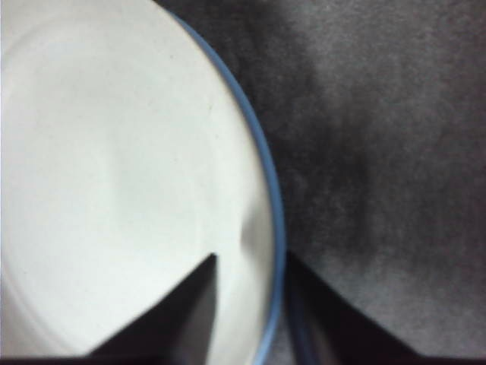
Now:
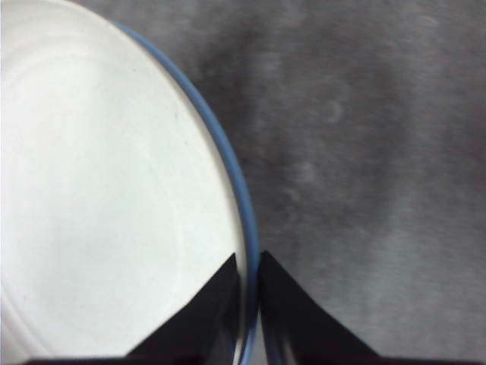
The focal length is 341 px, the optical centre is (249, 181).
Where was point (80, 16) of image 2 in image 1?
out of view
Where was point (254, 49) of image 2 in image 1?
out of view
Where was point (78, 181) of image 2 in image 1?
out of view
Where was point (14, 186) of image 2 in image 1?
out of view
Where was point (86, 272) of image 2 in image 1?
out of view
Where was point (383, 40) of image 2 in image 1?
out of view
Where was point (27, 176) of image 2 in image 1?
out of view
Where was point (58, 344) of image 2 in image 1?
out of view
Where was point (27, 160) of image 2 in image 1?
out of view
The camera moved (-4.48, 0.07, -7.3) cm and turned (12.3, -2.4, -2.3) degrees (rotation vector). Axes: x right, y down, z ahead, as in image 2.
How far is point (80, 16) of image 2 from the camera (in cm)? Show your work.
In image 1: out of view, so can't triangulate
Depth: about 15.3 cm
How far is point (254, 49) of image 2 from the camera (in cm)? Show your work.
In image 1: out of view, so can't triangulate
Depth: about 26.1 cm
